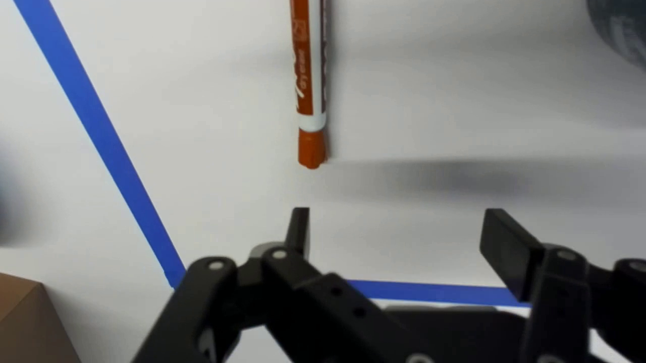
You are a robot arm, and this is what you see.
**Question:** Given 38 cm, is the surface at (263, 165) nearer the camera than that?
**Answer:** yes

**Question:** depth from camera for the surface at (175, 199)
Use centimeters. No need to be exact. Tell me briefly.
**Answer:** I'd say 28 cm.

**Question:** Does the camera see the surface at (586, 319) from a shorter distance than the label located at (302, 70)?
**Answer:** yes

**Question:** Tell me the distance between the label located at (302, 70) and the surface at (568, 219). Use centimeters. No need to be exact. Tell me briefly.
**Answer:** It's about 19 cm.

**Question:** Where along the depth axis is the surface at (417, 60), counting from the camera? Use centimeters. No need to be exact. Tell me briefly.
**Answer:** It's 19 cm away.

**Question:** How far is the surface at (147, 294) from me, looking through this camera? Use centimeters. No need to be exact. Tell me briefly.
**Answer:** Close to 37 cm.

